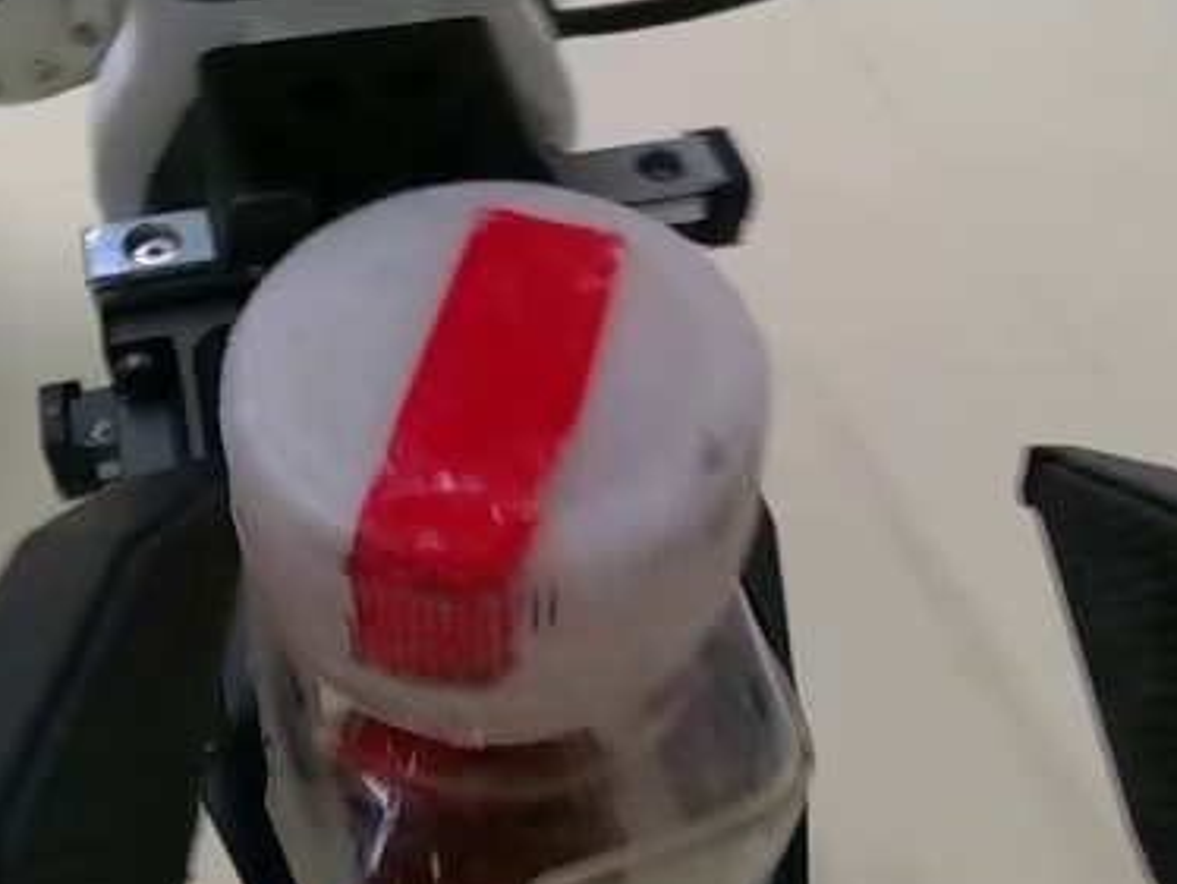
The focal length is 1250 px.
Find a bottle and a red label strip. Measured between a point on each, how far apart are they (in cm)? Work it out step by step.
Bottle: at (498, 388), depth ≈ 8.6 cm
Red label strip: at (451, 517), depth ≈ 8.0 cm
Gap in the image plane ≈ 0.9 cm
Depth gap = 8.6 - 8.0 = 0.6 cm
Total distance = √(gap in the image plane² + depth gap²) = √(0.9² + 0.6²) = 1.1 cm
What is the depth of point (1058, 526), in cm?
9.7
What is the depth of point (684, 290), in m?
0.093
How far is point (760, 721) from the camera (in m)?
0.115
